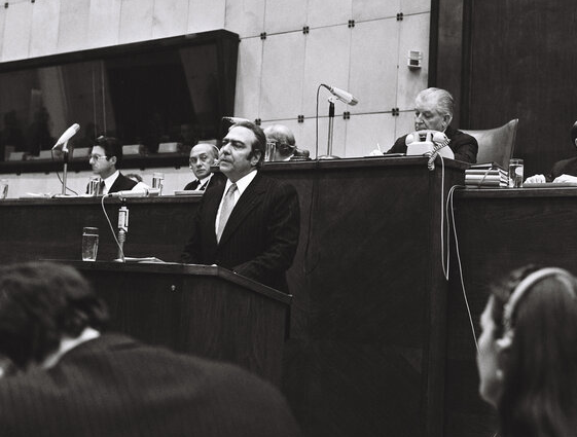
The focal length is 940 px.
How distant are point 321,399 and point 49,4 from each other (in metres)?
6.39

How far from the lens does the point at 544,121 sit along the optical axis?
21.3ft

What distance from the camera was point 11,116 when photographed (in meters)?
9.36

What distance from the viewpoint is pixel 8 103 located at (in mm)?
9378

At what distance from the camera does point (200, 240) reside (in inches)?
180

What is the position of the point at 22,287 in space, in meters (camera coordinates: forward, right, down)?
(1.40, -0.39, 0.10)

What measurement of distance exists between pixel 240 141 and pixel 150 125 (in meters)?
3.90

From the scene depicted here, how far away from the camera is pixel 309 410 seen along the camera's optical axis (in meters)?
4.21

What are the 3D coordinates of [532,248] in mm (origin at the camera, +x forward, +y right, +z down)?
(4007, 1042, 127)

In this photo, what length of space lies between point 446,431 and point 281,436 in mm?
2731

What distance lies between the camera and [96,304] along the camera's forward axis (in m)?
1.48

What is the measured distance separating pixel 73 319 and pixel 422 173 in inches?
112

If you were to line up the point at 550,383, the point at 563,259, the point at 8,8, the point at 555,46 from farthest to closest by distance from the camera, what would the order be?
the point at 8,8
the point at 555,46
the point at 563,259
the point at 550,383

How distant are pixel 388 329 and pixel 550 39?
3.32 meters

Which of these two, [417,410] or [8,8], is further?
[8,8]

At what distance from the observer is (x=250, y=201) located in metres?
4.34

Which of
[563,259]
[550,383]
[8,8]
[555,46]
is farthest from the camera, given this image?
[8,8]

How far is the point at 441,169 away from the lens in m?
4.09

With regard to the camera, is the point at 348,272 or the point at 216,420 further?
the point at 348,272

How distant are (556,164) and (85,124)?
4.63 meters

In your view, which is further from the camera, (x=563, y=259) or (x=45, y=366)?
(x=563, y=259)

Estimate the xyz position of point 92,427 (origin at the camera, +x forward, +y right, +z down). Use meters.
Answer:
(1.32, -0.27, 0.29)

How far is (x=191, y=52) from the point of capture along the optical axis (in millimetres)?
8054
